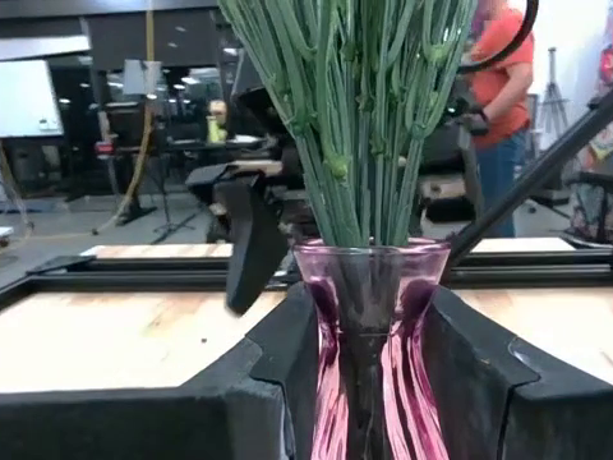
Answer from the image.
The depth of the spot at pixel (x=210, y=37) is 3.83 m.
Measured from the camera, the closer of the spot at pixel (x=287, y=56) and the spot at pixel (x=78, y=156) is the spot at pixel (x=287, y=56).
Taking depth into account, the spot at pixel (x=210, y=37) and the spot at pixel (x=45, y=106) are 1.60 m apart.
